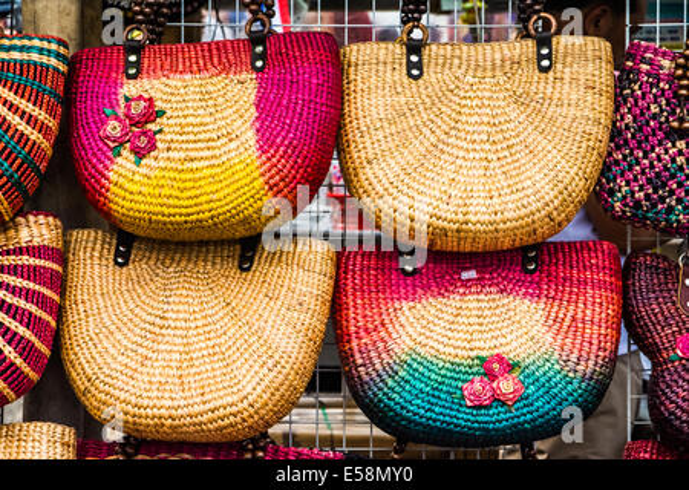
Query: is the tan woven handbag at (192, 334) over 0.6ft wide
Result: yes
